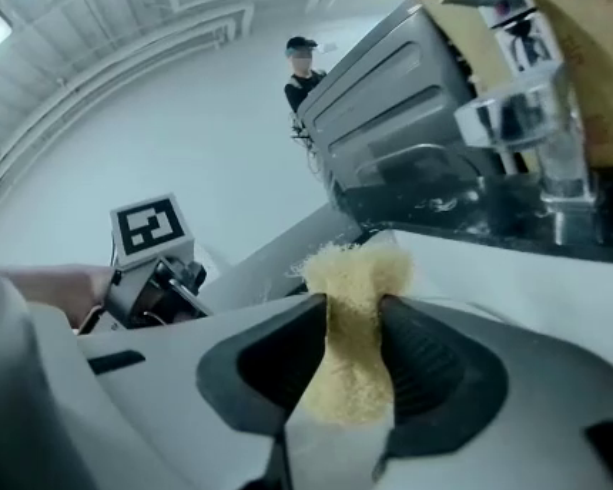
Q1. Point to a yellow sponge, then give the depth in inches.
A1. (352, 289), 4.4 inches

Q2. What's the depth of the point at (538, 249) in this frame?
A2. 4.2 inches

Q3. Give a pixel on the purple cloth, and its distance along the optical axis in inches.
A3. not in frame

